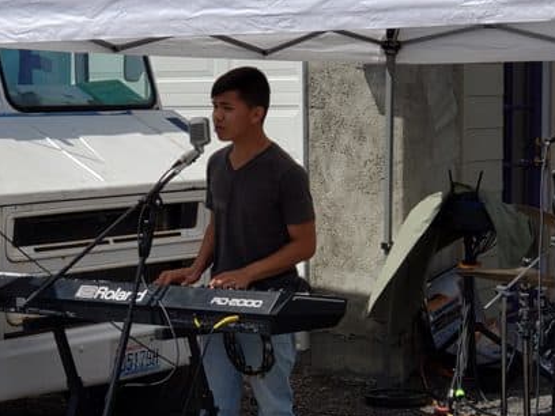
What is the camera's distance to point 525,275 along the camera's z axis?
6677 mm

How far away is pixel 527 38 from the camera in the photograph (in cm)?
625

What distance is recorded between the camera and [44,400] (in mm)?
8341

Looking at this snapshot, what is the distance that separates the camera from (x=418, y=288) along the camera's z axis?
7.95 meters

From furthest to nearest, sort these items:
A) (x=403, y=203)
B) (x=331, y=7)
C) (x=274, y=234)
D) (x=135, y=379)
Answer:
(x=403, y=203), (x=135, y=379), (x=274, y=234), (x=331, y=7)

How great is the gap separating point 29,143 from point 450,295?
118 inches

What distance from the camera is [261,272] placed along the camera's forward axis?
560 cm

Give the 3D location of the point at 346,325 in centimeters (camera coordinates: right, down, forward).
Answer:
(40, 68, 882)

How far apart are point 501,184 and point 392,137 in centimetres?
152

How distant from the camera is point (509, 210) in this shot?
774 cm

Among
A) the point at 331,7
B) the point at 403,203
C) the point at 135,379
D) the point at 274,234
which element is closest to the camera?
the point at 331,7

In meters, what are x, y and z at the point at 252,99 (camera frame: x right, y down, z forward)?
(-0.09, -0.40, 5.70)

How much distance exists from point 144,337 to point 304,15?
7.75 ft

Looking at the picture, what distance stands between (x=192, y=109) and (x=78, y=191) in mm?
3186

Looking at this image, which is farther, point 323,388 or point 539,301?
point 323,388

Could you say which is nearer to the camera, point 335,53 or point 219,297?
point 219,297

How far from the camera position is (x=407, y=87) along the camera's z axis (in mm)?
8542

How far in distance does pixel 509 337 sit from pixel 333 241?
117 cm

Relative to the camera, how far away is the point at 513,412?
8.02m

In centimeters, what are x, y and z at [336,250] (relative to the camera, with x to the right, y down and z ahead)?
(34, 25, 883)

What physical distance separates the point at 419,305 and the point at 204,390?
2739 millimetres

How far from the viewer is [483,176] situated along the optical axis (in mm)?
9568

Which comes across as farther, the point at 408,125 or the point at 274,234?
the point at 408,125
